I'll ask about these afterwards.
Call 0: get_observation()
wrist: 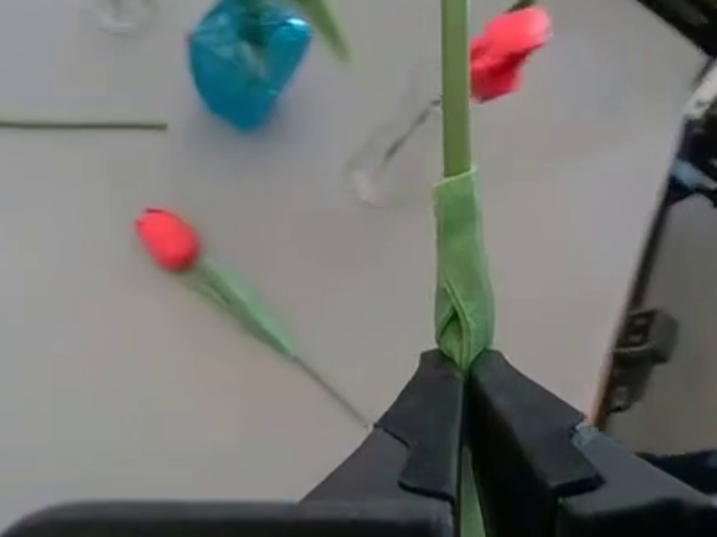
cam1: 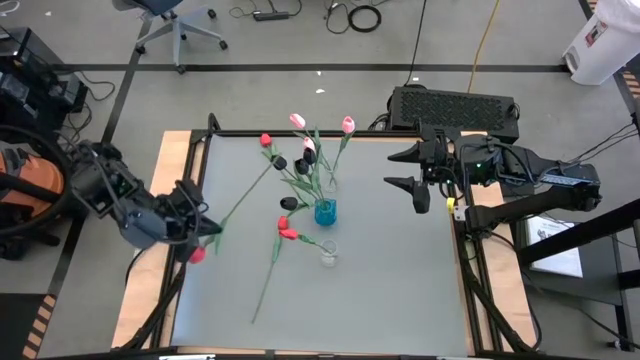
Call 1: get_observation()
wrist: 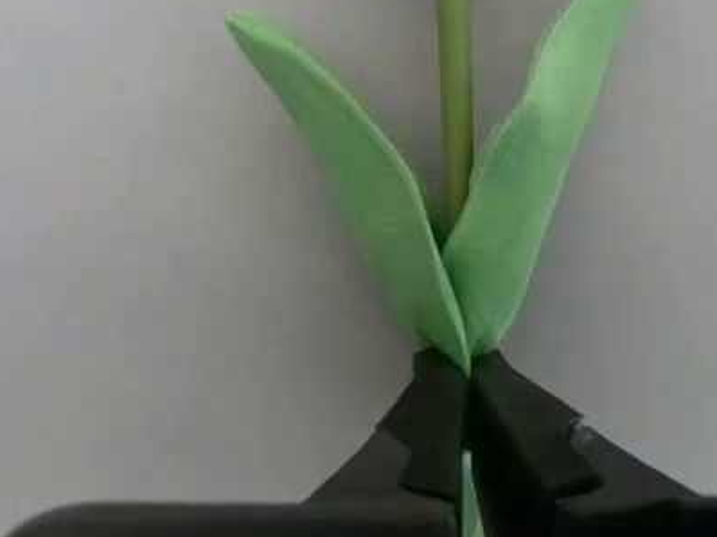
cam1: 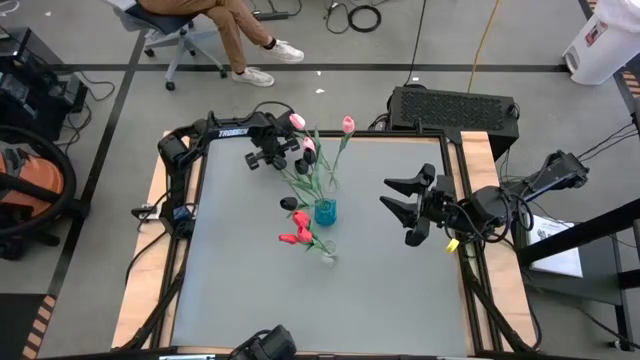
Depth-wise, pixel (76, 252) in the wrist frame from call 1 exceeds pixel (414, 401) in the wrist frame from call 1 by 2.8 cm.
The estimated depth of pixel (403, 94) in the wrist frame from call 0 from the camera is 55.0 cm.
